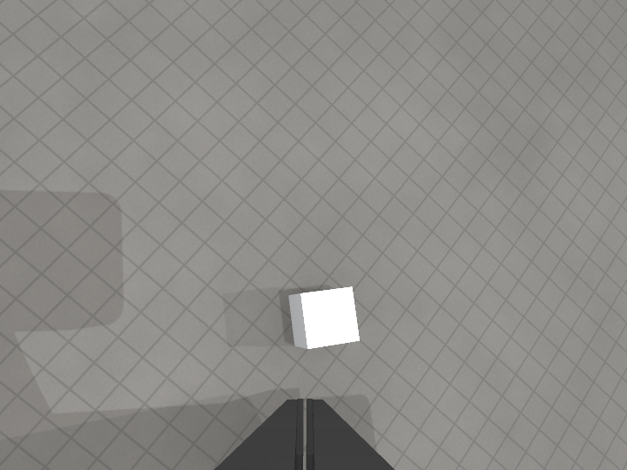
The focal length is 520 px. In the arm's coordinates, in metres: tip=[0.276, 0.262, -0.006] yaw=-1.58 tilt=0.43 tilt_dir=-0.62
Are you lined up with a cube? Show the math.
Cube: pixel (324, 318)
Where the gripper would land: (295, 414)
Error right in the picture: about 0.006 m
Error up in the picture: about 0.035 m
Picture right, in the arm's axes = (cos(yaw), sin(yaw)) = (cos(-1.58), sin(-1.58)) = (-0.009, -1.000)
Picture up, in the arm's axes = (-sin(yaw), cos(yaw)) = (1.000, -0.009)
Move = error right * picture right + error up * picture up = 0.006 * (-0.009, -1.000) + 0.035 * (1.000, -0.009) = (0.035, -0.006) m
Target = tip + move = (0.276, 0.262) + (0.035, -0.006) = (0.311, 0.256) m
Distance to move = sqrt(0.035^2 + (-0.006)^2) = 0.036 m
Lined up (within 0.02 m)? 0.036 >= 0.02, so no
